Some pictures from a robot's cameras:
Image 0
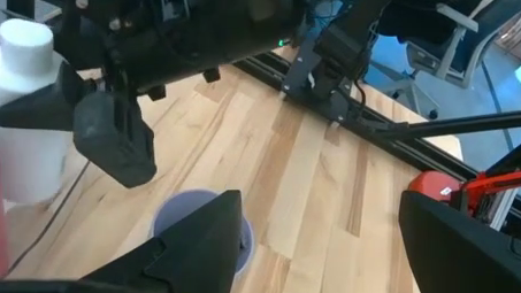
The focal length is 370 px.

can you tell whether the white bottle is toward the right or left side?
left
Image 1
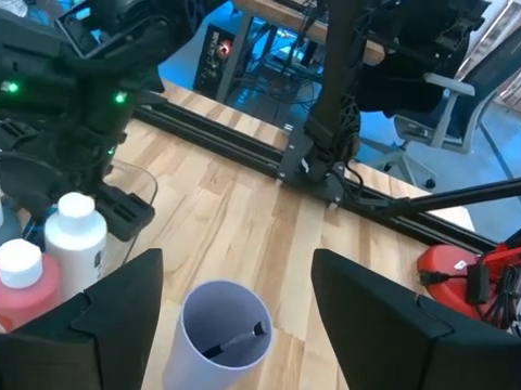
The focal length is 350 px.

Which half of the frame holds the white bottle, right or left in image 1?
left
